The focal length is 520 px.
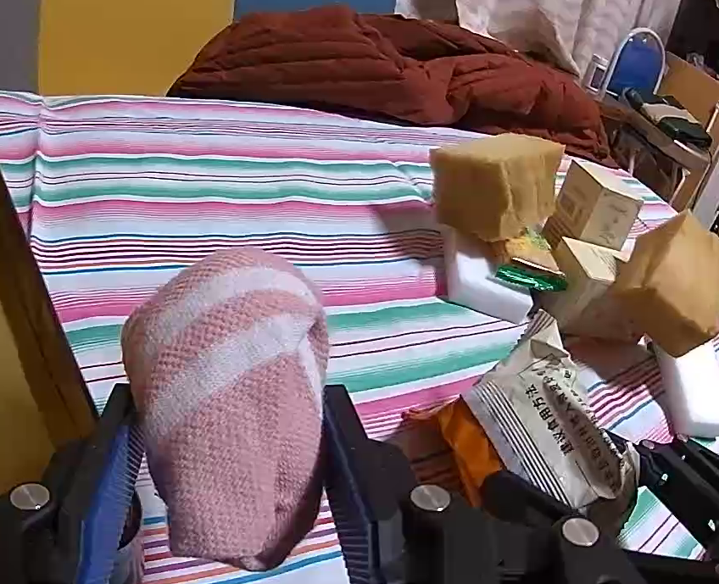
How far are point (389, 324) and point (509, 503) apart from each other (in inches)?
5.77

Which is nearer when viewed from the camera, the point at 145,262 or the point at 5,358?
the point at 5,358

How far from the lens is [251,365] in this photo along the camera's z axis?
95 millimetres

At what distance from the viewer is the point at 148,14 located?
2.664 feet

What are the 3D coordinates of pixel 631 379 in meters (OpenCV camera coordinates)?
(0.204, 0.065, 0.345)

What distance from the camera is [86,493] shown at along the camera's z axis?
7.2 cm

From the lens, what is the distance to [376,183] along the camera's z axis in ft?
1.48

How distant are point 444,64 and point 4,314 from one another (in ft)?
1.80

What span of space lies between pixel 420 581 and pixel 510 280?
0.29m

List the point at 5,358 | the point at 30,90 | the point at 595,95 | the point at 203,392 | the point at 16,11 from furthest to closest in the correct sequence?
the point at 595,95, the point at 30,90, the point at 16,11, the point at 5,358, the point at 203,392

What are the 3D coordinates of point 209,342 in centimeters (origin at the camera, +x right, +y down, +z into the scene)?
(-2.8, 1.0, 9.4)

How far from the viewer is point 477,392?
214 millimetres

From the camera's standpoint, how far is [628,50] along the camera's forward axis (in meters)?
1.71

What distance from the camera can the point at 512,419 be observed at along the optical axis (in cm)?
20.2

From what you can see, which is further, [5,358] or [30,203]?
[30,203]

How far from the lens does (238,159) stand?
0.41 meters

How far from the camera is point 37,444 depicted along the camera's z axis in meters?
0.17

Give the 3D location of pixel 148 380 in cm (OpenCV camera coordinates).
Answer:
(-4.0, 1.7, 9.3)

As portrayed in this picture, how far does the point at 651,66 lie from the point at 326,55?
1.93m

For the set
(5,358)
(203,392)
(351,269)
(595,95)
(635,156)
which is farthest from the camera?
(635,156)

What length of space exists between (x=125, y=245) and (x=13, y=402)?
12.6 centimetres

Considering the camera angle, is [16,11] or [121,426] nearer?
[121,426]

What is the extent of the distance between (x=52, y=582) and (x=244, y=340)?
55 mm
